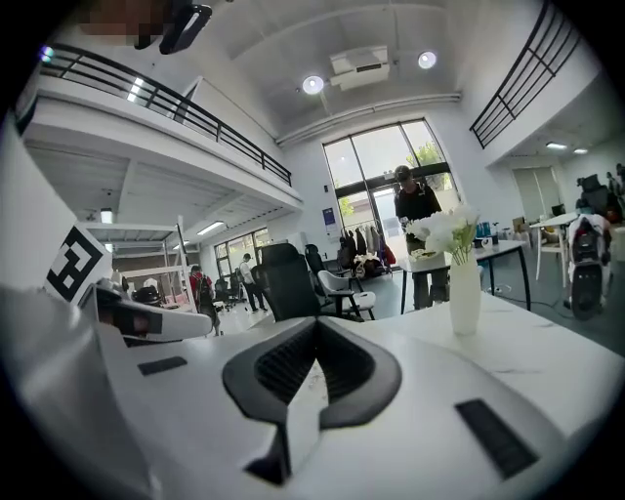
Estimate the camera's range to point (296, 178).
4.39 meters
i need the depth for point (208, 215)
3.04 meters
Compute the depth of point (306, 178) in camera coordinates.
4.28 meters
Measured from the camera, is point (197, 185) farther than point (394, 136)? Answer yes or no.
no
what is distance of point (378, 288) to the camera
2.94 meters
